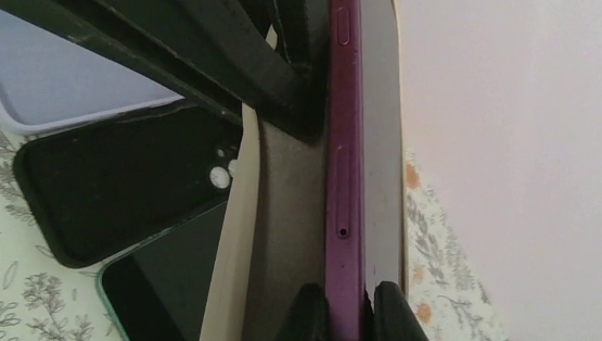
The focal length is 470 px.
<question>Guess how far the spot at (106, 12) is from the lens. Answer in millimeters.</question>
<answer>Maybe 84 mm.</answer>
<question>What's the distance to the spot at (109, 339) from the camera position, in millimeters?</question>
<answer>The spot at (109, 339) sits about 277 mm away.</answer>
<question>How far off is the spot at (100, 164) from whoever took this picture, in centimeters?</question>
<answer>Approximately 29.3 cm.</answer>
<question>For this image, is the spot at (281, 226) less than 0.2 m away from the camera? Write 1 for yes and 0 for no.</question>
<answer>1</answer>
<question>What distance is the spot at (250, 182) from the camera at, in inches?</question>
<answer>Approximately 4.2 in.</answer>
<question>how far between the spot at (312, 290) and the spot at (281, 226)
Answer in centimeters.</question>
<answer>They're about 2.1 cm apart.</answer>
